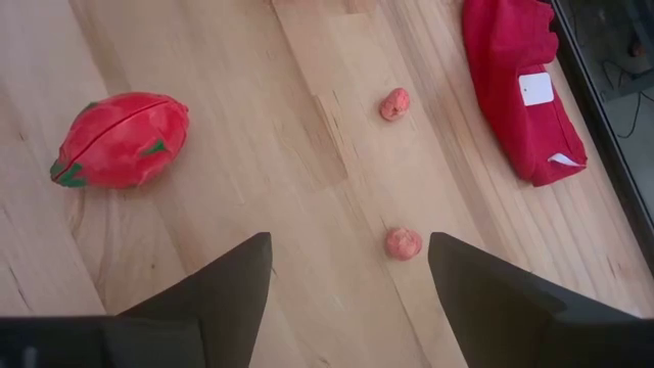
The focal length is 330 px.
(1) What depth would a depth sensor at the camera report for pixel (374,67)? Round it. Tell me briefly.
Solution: Its depth is about 31 cm.
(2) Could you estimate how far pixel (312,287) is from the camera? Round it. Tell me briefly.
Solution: 24 cm.
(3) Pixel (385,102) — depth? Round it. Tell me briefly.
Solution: It's about 30 cm away.
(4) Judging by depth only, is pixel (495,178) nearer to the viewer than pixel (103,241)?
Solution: No
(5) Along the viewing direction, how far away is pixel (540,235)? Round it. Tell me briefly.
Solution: I'd say 37 cm.
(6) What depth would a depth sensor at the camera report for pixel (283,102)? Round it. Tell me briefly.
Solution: Estimated at 26 cm.
